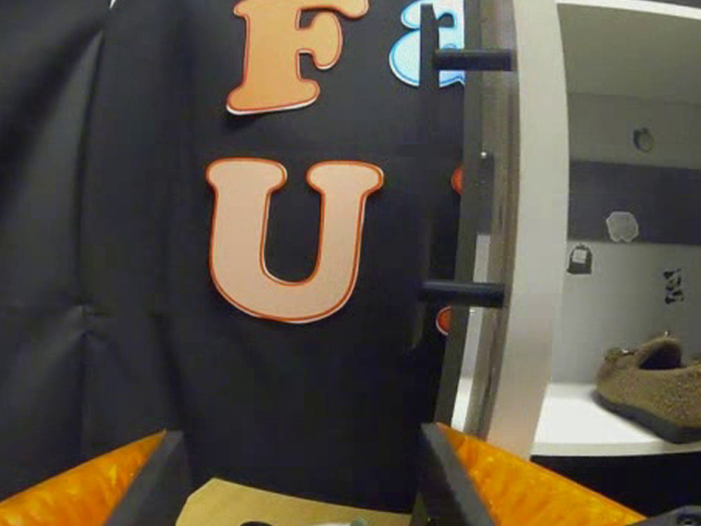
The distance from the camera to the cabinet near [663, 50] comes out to 0.45 m.
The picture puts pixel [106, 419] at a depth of 0.89 m.
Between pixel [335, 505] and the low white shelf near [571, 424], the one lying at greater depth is pixel [335, 505].
